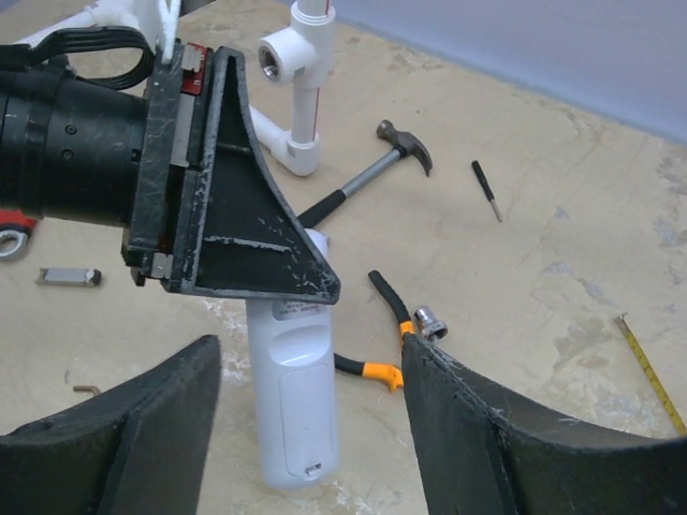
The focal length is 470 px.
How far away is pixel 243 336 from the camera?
40.5 centimetres

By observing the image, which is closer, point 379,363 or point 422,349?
point 422,349

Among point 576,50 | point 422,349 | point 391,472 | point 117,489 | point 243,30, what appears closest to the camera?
point 117,489

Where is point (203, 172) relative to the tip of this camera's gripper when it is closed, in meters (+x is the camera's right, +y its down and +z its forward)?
(-0.044, -0.061, 0.032)

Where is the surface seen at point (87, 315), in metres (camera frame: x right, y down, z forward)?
(-0.228, 0.052, 0.401)

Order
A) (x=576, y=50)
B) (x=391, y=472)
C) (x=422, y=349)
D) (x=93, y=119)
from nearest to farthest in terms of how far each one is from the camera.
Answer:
(x=422, y=349) < (x=93, y=119) < (x=391, y=472) < (x=576, y=50)

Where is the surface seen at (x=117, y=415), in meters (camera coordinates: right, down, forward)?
(-0.038, 0.027, 0.076)

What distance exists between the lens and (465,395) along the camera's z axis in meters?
0.093

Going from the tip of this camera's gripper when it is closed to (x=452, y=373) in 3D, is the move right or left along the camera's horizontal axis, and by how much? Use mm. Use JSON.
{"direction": "right", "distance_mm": 35}

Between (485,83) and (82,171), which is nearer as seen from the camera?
(82,171)

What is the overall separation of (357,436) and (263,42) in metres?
0.315

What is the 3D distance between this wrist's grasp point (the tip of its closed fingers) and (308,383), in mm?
101

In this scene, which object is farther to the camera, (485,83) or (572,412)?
(485,83)

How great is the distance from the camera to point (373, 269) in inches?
17.80

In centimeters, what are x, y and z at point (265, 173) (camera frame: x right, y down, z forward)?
(-3.3, -3.6, 19.9)

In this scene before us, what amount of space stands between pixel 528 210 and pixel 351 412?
289 millimetres

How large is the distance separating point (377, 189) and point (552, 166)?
0.208m

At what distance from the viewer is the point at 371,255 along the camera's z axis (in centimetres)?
46.0

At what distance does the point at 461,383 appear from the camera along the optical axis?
100 millimetres

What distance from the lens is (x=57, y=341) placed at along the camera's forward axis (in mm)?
386

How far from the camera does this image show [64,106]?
6.41 inches

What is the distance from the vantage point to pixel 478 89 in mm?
605

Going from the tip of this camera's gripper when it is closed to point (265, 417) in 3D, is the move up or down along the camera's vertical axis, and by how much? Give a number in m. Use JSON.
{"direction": "down", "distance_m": 0.056}

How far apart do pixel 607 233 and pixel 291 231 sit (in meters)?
0.414

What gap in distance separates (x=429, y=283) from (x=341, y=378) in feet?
0.416

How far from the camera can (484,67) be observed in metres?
0.635

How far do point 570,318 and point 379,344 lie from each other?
184 mm
